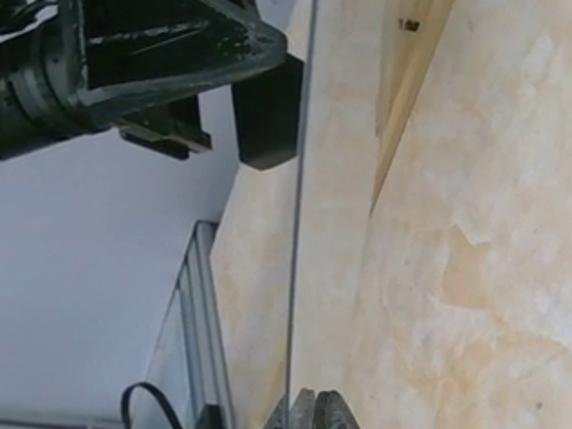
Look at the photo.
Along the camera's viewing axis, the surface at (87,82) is 0.31 metres out.
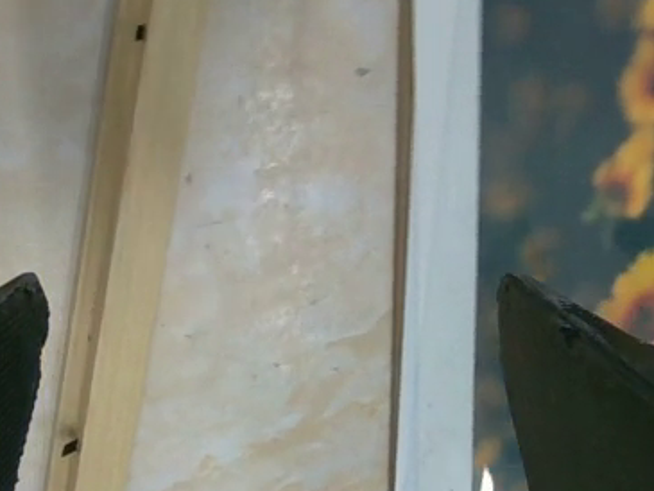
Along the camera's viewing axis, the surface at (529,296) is 0.13 metres out.
